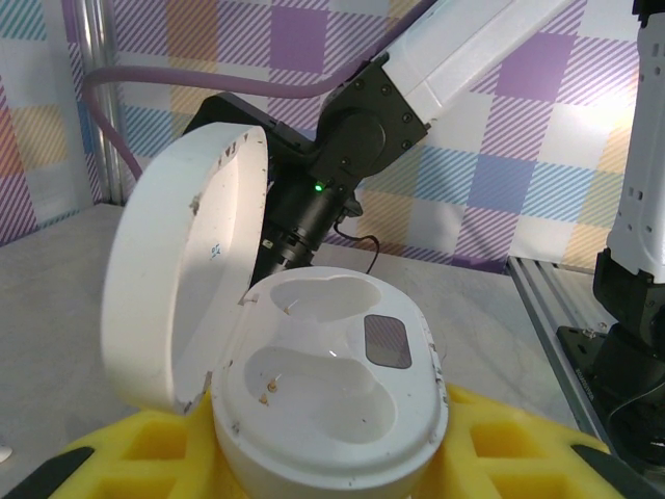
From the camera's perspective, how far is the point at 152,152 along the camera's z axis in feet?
2.450

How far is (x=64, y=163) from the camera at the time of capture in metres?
0.667

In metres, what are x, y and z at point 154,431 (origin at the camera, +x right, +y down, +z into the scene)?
(-0.028, 0.029, 0.065)

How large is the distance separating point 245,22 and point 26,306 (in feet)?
1.639

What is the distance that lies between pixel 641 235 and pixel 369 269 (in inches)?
13.21

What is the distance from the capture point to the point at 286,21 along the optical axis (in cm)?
61.9

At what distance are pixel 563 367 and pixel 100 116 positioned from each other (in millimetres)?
787

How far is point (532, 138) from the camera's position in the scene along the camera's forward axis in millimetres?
621

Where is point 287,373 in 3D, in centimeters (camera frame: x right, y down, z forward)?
(-0.6, 2.0, 6.5)

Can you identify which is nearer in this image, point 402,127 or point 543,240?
point 402,127

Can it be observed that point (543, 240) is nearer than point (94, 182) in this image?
Yes

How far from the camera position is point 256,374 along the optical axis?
64 mm

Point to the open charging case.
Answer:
(333, 395)

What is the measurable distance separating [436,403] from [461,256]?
0.686m

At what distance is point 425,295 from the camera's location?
0.548 metres

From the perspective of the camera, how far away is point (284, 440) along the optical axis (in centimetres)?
5.4

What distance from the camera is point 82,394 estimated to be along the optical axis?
34.0cm

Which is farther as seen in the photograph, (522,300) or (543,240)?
(543,240)
